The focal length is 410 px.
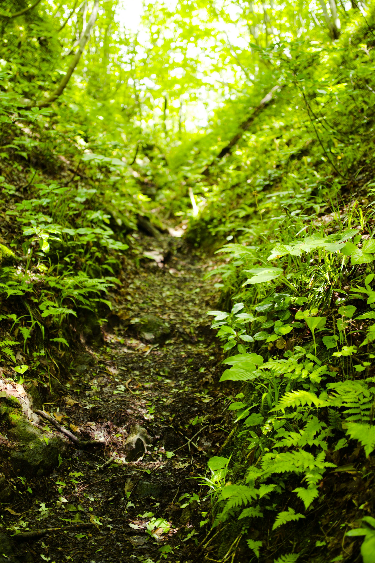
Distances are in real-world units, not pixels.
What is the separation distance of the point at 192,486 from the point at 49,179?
450 centimetres

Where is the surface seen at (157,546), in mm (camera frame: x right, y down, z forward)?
(-200, 1728, 2780)

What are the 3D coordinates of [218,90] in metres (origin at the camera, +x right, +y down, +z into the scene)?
(0.89, -5.48, 11.52)

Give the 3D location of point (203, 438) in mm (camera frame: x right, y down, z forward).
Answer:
(130, 1322, 3578)

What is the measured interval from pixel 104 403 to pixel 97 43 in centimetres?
1028

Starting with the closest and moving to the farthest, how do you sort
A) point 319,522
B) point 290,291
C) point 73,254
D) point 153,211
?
point 319,522
point 290,291
point 73,254
point 153,211

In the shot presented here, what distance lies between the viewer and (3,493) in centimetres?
277

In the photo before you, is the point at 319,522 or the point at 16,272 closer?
the point at 319,522

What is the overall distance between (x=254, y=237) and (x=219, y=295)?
888 mm

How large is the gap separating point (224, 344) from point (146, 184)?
7.54 metres

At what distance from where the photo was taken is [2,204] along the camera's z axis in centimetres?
466

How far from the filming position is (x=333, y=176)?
201 inches

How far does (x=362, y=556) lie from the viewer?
5.58ft

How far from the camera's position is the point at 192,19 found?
390 inches

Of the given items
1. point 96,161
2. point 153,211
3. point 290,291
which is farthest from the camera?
point 153,211

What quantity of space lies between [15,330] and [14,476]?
124 centimetres

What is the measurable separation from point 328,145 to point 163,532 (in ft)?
15.1

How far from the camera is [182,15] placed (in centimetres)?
992

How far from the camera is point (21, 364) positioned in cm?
355

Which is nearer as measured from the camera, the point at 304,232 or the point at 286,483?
the point at 286,483

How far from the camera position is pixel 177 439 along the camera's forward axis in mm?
3631

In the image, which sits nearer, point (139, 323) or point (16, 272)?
point (16, 272)

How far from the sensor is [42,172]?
19.4 feet
